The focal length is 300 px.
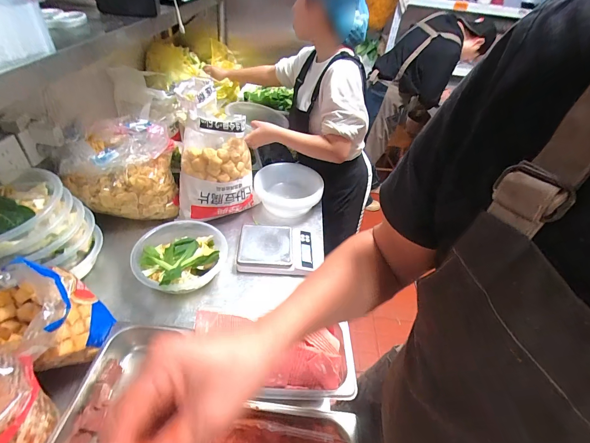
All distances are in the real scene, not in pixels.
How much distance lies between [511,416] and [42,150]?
0.977m

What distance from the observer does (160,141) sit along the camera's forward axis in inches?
34.95

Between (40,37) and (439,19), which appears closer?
(40,37)

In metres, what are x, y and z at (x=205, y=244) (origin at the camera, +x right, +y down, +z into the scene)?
(-0.240, 0.063, 0.800)

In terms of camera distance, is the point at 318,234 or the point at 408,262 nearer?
the point at 408,262

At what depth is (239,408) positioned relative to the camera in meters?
0.215

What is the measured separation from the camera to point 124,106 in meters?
1.042

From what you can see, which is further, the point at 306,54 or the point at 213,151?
the point at 306,54

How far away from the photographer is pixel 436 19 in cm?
170.5

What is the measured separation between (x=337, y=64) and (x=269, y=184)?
434 mm

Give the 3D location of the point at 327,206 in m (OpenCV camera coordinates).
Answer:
(0.120, -0.055, 1.099)

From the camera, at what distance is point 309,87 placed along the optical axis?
1051 millimetres

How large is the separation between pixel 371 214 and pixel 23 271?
7.203ft

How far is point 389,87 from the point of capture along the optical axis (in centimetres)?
183.9

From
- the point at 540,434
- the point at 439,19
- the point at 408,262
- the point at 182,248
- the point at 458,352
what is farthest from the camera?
the point at 439,19

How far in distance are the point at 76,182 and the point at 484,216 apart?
2.897 feet

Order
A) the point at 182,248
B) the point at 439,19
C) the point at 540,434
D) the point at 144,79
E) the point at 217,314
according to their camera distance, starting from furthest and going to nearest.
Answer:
1. the point at 439,19
2. the point at 144,79
3. the point at 182,248
4. the point at 217,314
5. the point at 540,434

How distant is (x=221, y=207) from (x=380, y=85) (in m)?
1.459

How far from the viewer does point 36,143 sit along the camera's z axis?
2.342ft

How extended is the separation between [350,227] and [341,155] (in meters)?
0.367

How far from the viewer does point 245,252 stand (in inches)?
31.59

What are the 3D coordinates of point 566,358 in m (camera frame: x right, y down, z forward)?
(0.151, 0.076, 0.165)

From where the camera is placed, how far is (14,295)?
1.778 ft
